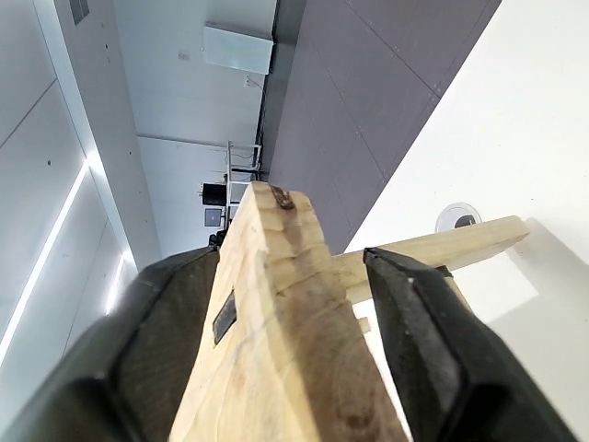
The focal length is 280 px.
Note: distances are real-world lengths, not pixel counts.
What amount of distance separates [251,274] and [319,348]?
40 mm

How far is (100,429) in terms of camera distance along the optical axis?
0.171 feet

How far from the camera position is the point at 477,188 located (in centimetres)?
27.9

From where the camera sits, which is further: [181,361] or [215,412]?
[215,412]

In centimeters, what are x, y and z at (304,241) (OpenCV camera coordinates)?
(0.5, 0.2, 11.5)

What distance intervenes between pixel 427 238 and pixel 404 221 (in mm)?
207

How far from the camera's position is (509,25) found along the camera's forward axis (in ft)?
0.815

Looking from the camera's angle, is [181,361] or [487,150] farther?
[487,150]

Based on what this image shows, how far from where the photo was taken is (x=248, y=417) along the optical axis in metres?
0.090

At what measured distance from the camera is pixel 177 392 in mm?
75

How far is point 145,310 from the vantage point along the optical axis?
0.205 ft

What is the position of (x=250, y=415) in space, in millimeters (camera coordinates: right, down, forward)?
(-13, 57, 89)

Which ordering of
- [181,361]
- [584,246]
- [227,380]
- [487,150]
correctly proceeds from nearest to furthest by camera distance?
[181,361] → [227,380] → [584,246] → [487,150]

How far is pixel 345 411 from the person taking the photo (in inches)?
2.91

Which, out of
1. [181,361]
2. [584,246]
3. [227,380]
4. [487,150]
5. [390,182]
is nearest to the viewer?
[181,361]

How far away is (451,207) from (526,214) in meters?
0.078

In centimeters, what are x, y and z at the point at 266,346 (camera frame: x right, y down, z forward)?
(-0.8, 3.4, 8.6)

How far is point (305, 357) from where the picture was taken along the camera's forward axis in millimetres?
81

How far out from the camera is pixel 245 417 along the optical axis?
9.2 centimetres

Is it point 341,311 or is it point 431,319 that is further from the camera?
point 341,311

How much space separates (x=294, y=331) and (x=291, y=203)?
0.193 feet
